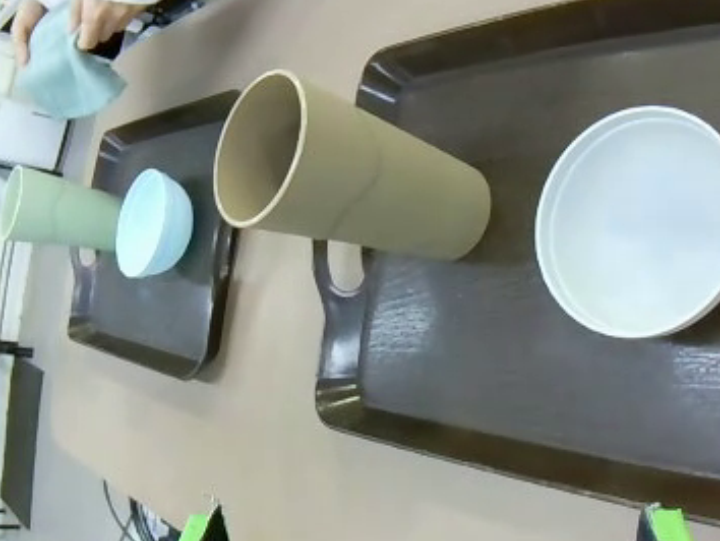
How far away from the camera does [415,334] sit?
0.567 meters

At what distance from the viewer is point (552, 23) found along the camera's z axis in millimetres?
466

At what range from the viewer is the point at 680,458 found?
372mm

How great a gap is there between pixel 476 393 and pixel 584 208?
0.166 metres

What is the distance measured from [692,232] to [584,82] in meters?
0.143

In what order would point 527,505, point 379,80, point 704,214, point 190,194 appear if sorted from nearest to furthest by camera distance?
1. point 704,214
2. point 527,505
3. point 379,80
4. point 190,194

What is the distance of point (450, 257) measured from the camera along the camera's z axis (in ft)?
1.697

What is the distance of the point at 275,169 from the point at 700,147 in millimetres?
243

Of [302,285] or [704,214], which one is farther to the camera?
[302,285]

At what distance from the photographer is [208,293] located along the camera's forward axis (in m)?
0.768

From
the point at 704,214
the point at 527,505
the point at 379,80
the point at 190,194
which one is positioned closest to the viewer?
the point at 704,214

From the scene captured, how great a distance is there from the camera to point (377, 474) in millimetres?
585

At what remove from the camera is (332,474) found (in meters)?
0.633

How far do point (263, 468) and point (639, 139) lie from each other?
0.498 metres

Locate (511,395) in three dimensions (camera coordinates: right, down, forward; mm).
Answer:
(100, 82, 480)

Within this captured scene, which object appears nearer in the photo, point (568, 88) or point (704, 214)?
point (704, 214)

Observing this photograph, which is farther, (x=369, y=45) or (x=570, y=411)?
(x=369, y=45)

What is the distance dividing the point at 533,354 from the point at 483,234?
9.6cm

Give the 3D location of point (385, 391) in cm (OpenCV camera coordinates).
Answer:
(2.0, 9.6, 58.6)

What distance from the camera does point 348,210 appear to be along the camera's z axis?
41.1 cm

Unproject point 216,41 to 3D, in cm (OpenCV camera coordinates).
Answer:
(-19.1, -30.5, 94.6)

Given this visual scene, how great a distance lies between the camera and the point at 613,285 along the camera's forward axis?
38.5 cm

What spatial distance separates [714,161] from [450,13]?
0.295m
